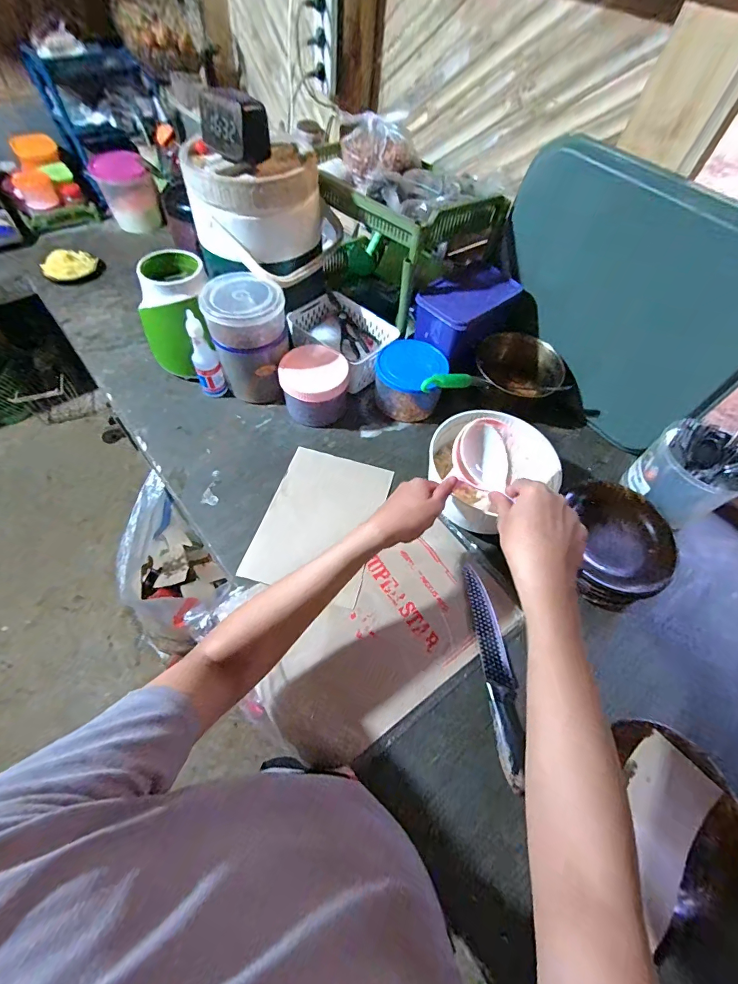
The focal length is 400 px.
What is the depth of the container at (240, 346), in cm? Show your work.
Opposite edges: (239, 272), (254, 404)
Physical size across the view ≈ 24.8 cm
Size in the image = √((254 - 239)² + (404 - 272)²) = 133 px
Depth = focal length · physical size / size in the image = 400 · 24.8 / 133 = 74.6 cm
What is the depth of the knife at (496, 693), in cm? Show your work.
Opposite edges: (471, 563), (518, 794)
Physical size across the view ≈ 33.5 cm
Size in the image = √((518 - 471)² + (794 - 563)²) = 236 px
Depth = focal length · physical size / size in the image = 400 · 33.5 / 236 = 56.8 cm
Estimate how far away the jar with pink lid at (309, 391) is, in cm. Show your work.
Opposite edges: (313, 344), (313, 427)
Physical size across the view ≈ 15.9 cm
Size in the image = 427 - 344 = 83 px
Depth = focal length · physical size / size in the image = 400 · 15.9 / 83 = 76.6 cm
